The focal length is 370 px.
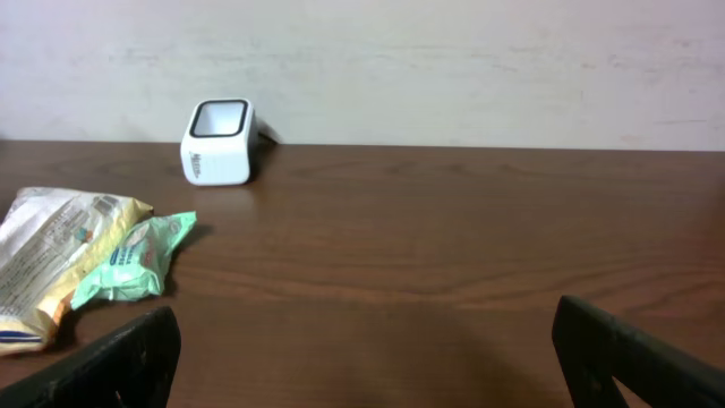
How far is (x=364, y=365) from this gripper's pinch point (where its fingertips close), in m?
0.191

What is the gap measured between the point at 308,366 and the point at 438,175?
329 mm

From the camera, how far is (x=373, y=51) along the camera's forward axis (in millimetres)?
529

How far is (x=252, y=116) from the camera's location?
20.26 inches

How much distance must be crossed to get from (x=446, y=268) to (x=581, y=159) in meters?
0.345

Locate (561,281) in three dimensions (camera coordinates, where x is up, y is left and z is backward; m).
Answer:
(-0.072, -0.185, -0.334)

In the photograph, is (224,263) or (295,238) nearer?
(224,263)

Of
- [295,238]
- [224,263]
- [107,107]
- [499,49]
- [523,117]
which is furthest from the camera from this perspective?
[107,107]

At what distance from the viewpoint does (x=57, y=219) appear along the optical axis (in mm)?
334

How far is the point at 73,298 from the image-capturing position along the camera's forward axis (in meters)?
0.299

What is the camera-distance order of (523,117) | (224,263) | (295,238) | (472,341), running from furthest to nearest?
(523,117) > (295,238) > (224,263) > (472,341)

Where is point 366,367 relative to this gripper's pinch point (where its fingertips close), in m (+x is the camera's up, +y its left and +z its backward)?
(-0.084, -0.005, -0.169)

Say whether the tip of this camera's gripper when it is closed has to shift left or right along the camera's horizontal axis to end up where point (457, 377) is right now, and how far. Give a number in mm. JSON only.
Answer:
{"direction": "right", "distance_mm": 69}

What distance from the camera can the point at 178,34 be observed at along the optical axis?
0.540 metres

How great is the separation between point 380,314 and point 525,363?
113mm

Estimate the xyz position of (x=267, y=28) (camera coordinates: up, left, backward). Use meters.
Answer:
(0.249, 0.131, -0.526)

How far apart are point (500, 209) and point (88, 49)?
64.7 cm

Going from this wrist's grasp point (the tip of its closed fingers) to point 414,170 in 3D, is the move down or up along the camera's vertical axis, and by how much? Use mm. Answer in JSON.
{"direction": "up", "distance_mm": 81}

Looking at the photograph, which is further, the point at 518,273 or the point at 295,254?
the point at 295,254

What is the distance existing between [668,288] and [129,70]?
29.19 inches

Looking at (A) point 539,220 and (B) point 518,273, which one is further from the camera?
(A) point 539,220

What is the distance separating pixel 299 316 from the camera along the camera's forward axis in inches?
12.07

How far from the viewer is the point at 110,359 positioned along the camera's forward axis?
2.77 inches

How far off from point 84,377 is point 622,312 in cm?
36.3

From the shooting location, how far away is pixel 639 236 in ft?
1.279

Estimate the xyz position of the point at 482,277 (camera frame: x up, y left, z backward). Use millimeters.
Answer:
(-69, -114, -342)

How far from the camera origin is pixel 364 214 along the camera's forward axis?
434 millimetres
